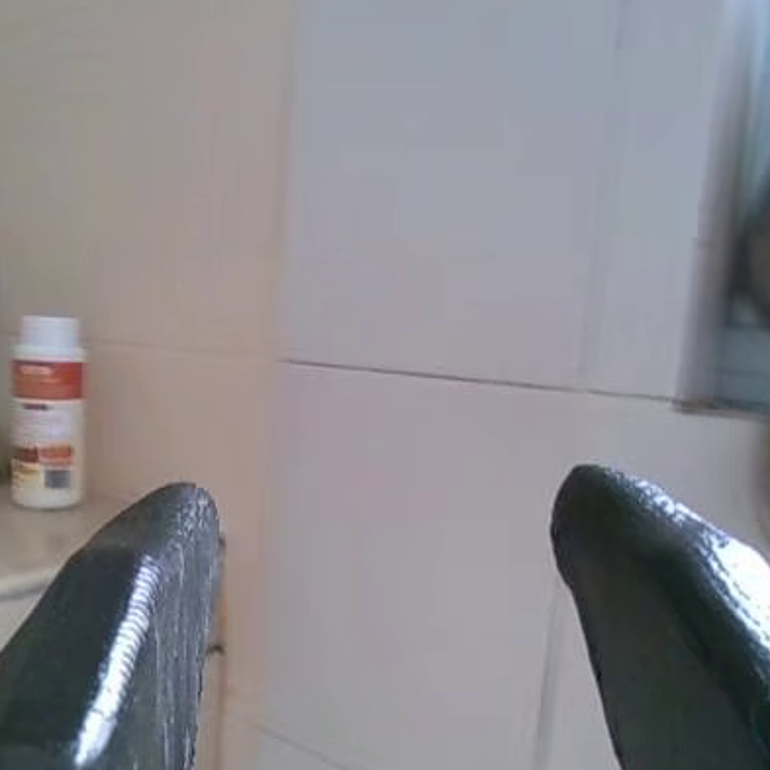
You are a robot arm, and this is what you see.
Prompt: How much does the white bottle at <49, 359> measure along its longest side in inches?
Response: 5.1 in.

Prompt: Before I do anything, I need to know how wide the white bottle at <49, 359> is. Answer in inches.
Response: 1.9 in.

